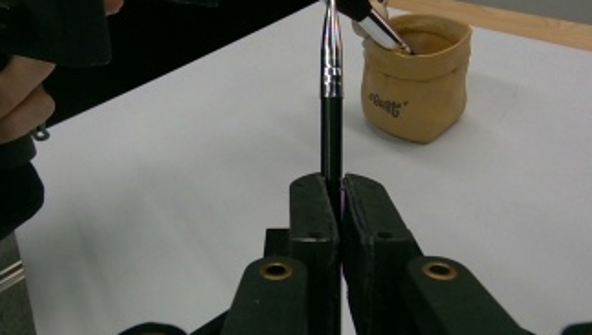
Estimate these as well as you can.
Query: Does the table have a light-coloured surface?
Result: Yes, it does.
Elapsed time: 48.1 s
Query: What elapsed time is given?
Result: The elapsed time given is 48.1 s.
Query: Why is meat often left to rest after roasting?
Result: Resting lets the juices settle back through the meat, so less runs out when it is cut.
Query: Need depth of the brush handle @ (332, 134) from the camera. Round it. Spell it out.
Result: Nine centimetres.
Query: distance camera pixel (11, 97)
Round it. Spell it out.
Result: Twenty centimetres.
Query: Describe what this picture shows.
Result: A black gripper holds a thin brush with a dark handle and silver ferrule upright over a pale table, while a tan cup stands behind it and part of a hand shows at the left.
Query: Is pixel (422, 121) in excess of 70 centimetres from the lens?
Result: No.
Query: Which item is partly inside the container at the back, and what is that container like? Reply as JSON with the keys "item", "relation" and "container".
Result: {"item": "brush with a metal ferrule", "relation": "in", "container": "tan cup"}
